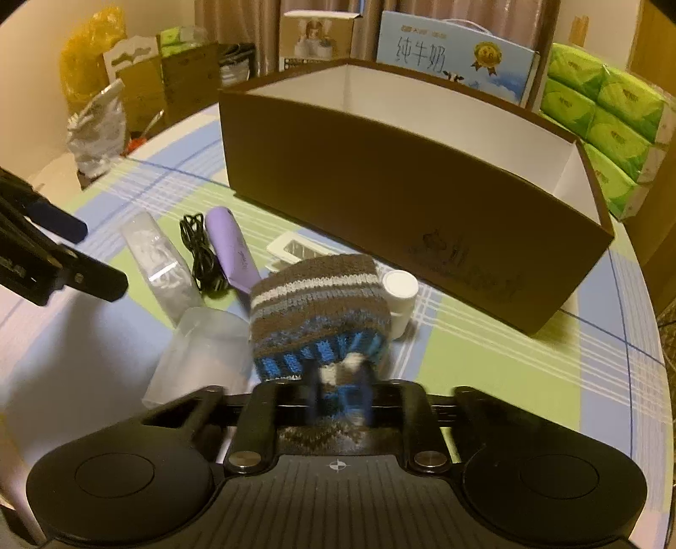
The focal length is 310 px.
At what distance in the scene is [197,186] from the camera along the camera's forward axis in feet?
1.103

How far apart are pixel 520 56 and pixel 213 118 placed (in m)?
0.523

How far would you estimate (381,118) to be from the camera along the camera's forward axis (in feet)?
1.359

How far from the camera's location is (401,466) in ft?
0.183

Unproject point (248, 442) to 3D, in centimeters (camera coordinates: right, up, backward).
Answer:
(-2.0, -3.4, -6.2)

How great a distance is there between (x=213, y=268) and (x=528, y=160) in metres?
0.394

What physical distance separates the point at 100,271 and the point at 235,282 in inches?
3.76

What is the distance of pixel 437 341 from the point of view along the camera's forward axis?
0.227 metres

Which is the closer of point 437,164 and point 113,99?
point 437,164

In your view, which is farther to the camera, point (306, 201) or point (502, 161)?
point (502, 161)

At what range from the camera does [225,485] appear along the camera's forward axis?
0.048 m

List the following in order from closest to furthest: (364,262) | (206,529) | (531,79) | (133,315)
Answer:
1. (206,529)
2. (364,262)
3. (133,315)
4. (531,79)

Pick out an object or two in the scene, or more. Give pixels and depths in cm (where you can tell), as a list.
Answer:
- clear plastic lid (199, 351)
- small white bottle (399, 296): 19.2 cm
- knitted sock (319, 313): 17.3 cm

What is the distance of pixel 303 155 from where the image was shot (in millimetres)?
238

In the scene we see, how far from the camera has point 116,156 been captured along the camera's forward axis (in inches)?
32.24

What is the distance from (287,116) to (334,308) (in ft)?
0.516

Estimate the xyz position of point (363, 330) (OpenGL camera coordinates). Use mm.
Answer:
(14, -21, -166)

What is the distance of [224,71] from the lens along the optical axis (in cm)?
109.7
